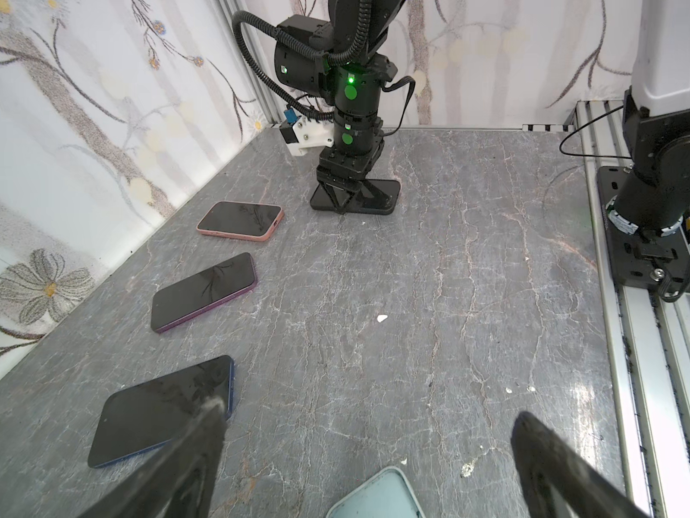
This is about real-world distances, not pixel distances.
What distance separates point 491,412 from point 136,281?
536 mm

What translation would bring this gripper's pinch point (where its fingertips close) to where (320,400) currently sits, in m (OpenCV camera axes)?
(-0.030, 0.086, 0.207)

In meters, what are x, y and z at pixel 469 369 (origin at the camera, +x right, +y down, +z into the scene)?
(0.127, 0.103, 0.282)

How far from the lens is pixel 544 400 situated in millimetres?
250

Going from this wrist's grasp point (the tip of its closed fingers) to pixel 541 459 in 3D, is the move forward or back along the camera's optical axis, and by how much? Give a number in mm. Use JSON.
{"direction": "back", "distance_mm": 21}

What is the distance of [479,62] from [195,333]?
667 millimetres

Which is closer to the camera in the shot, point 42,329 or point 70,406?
point 70,406

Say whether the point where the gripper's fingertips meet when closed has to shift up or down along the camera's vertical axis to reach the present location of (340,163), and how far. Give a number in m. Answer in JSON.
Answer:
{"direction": "up", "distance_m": 0.173}

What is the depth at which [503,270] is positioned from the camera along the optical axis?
34.1 centimetres

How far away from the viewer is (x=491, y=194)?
1.401 feet

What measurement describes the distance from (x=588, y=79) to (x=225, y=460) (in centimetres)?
77.7

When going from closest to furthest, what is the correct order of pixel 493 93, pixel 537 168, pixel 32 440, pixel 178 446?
pixel 178 446, pixel 32 440, pixel 537 168, pixel 493 93

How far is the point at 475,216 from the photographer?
1.339 feet

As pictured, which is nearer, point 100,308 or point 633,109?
point 633,109

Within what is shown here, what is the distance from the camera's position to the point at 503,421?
0.249m

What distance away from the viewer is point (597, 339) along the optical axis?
0.268m

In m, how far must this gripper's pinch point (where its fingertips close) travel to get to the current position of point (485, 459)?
0.211

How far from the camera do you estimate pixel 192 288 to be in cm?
44.2

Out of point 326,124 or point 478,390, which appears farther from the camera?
point 326,124

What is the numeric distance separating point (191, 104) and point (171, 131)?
0.260 feet

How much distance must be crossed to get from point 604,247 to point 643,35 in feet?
0.674

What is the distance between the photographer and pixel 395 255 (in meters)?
0.398

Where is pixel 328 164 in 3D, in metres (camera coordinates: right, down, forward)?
(-0.020, -0.123, 0.402)

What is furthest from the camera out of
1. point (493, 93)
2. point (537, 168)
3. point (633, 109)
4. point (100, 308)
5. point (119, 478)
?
point (493, 93)

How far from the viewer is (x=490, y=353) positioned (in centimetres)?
28.6

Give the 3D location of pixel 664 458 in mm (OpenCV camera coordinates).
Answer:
(247, 144, 205)

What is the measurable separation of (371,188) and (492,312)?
252 mm
